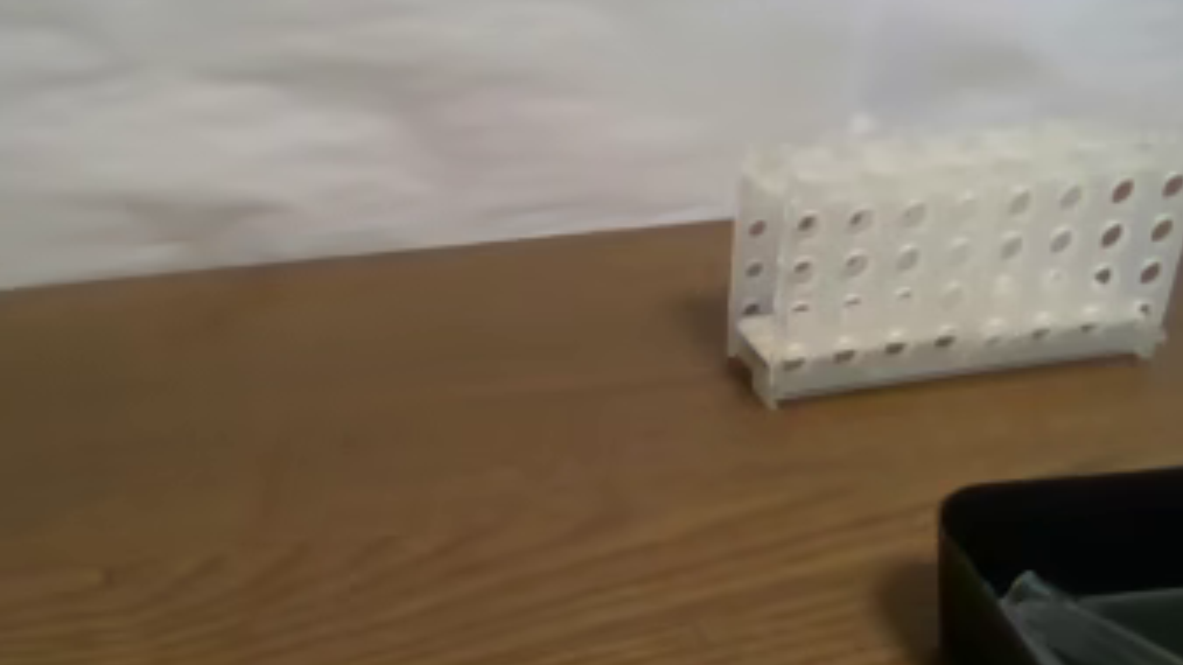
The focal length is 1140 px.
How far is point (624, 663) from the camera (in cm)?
34.8
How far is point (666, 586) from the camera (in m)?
0.378
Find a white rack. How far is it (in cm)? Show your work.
Location: (971, 253)
Edges: (948, 137), (979, 369)
Apparent size = sqrt((979 - 948)^2 + (369 - 137)^2) = 234 px
True size ≈ 9.9 cm
Depth = focal length * true size / apparent size = 1140 * 9.9 / 234 = 48.2 cm
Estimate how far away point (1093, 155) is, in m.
0.451
